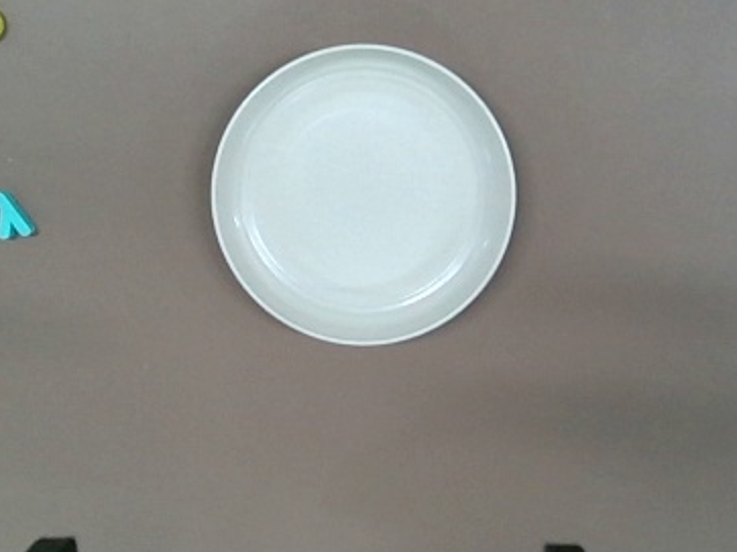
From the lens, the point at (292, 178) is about fifty-three centimetres away.
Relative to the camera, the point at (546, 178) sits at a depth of fifty-three centimetres.
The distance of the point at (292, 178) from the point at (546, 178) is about seventeen centimetres.
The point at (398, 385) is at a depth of fifty-seven centimetres.
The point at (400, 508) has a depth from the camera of sixty centimetres.
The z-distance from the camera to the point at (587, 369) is fifty-seven centimetres.
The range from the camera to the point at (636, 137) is fifty-two centimetres.
